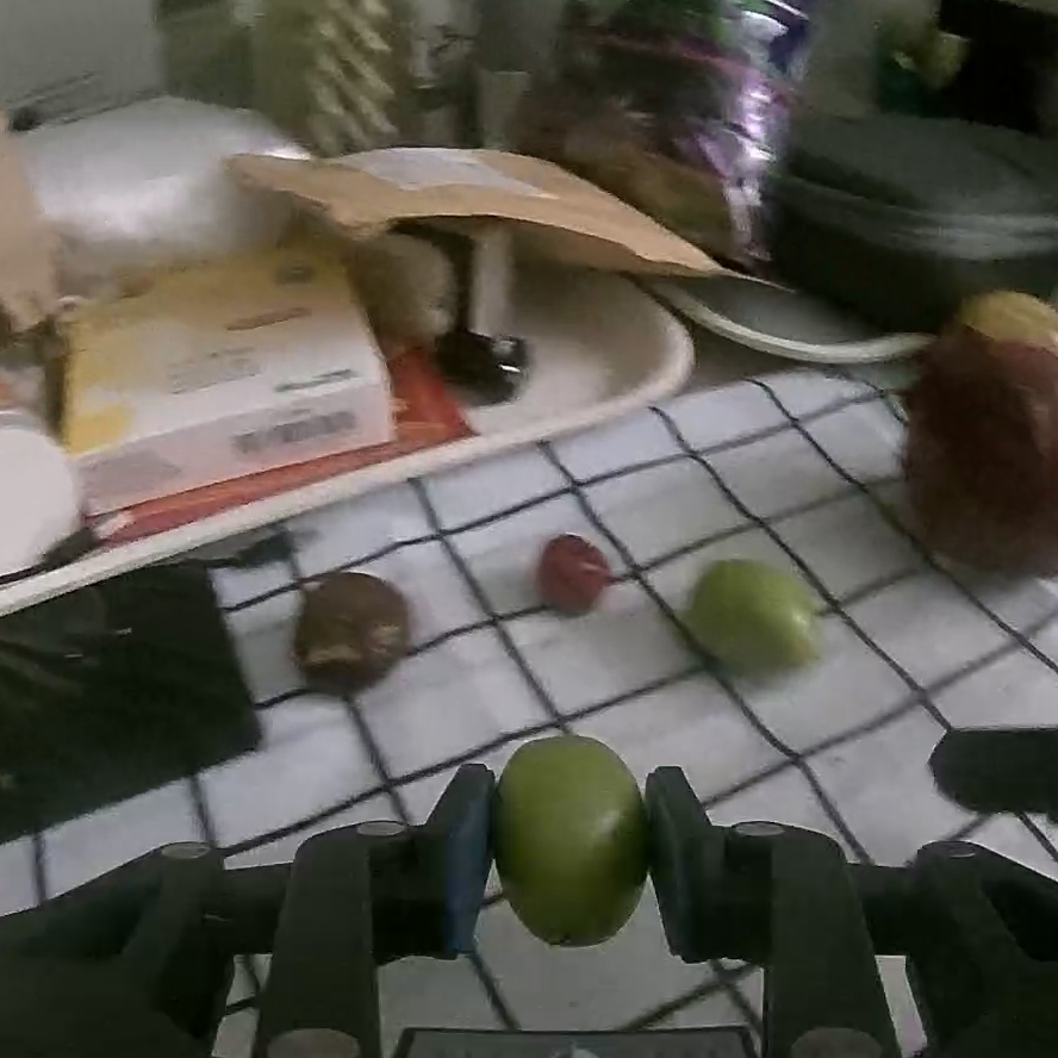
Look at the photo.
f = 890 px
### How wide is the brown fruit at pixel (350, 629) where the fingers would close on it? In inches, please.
Approximately 1.2 inches.

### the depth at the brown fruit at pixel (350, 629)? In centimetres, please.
Approximately 22.4 centimetres.

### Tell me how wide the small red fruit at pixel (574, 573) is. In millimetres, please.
Approximately 23 millimetres.

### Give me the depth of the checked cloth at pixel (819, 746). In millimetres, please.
Approximately 222 millimetres.

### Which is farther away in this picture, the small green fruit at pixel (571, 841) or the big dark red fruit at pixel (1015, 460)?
The big dark red fruit.

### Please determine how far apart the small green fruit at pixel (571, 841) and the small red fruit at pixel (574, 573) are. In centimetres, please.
Approximately 12.2 centimetres.

